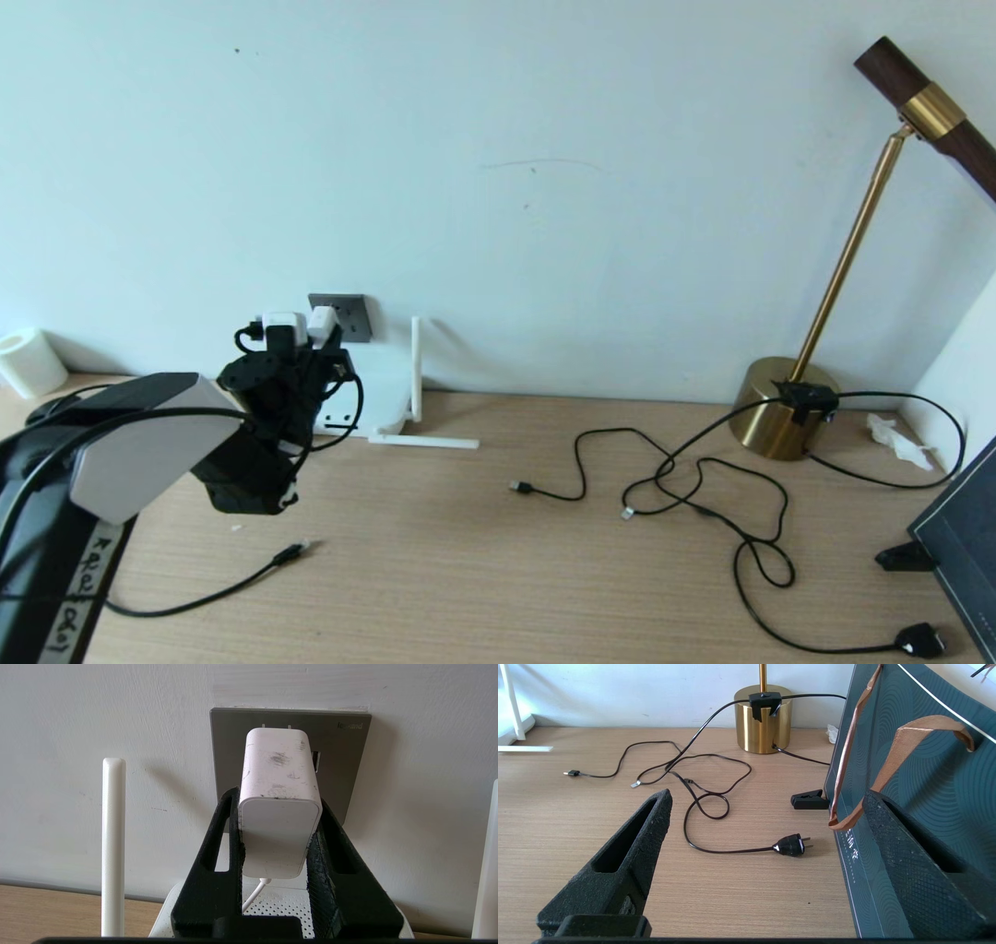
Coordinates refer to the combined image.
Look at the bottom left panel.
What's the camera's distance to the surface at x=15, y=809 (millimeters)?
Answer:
It's 205 millimeters away.
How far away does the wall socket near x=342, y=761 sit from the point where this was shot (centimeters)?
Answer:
About 13.7 centimeters from the camera.
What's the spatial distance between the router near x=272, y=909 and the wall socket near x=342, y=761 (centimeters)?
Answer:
Straight line: 12.7 centimeters.
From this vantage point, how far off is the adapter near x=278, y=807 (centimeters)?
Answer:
Depth: 9.1 centimeters.
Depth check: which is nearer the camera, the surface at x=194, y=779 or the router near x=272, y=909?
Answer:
I'd say the surface at x=194, y=779.
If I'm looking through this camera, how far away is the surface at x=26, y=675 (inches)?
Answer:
5.6 inches.
